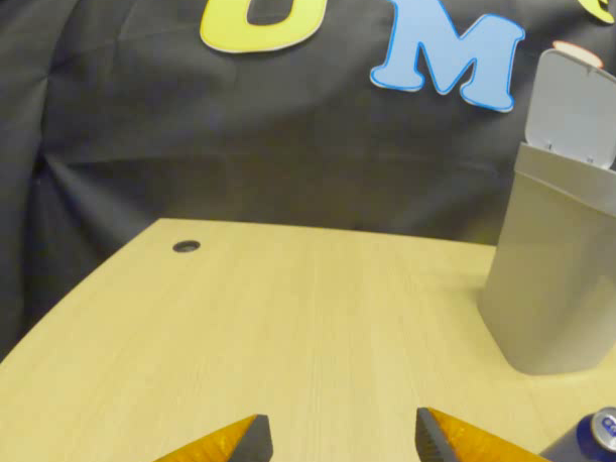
Query: the depth at the wooden desktop @ (258, 328)? Answer in a sentence.
Result: The wooden desktop @ (258, 328) lies at roughly 0.408 m from the camera.
Query: From where this photo was taken, how far away is the grey garbage bin @ (571, 267)? Answer in a sentence.
Result: The camera's distance to the grey garbage bin @ (571, 267) comes out to 0.263 m.
Query: camera to the spot at (175, 112) distance pls
Answer in a sentence.
Result: The camera depth at the spot at (175, 112) is 0.657 m.
Query: So which is further, the spot at (178, 290) or the spot at (297, 200)? Answer in a sentence.
Result: As for the spot at (178, 290) and the spot at (297, 200), the farther away is the spot at (297, 200).
